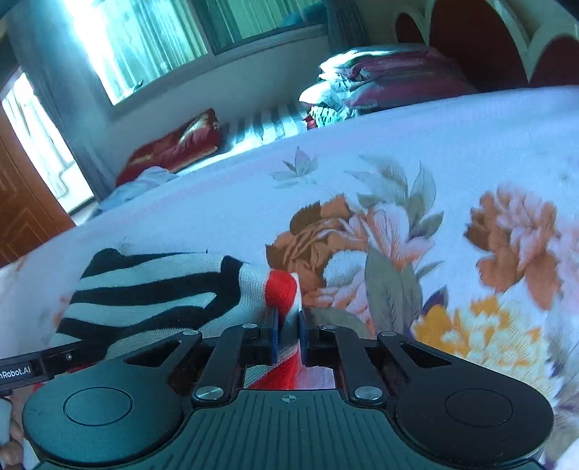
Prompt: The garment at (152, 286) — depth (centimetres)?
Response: 17.7

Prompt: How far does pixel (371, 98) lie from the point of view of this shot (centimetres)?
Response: 63.4

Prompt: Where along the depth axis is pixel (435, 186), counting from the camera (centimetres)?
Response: 21.1

